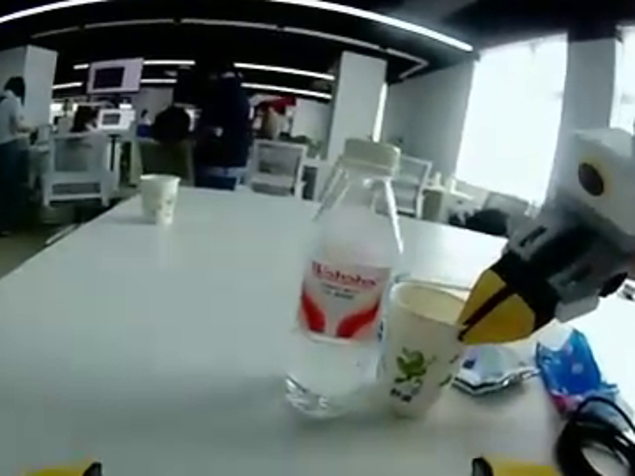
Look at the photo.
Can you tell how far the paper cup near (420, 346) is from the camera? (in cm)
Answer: Its depth is about 22.6 centimetres.
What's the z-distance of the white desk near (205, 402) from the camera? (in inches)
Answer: Close to 8.7 inches.
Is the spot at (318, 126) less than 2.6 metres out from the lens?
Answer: No
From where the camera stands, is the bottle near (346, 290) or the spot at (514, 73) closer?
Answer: The nearer one is the bottle near (346, 290).
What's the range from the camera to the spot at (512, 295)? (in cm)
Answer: Roughly 21.4 centimetres.
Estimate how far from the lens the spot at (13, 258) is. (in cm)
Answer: Maybe 198.4 centimetres.
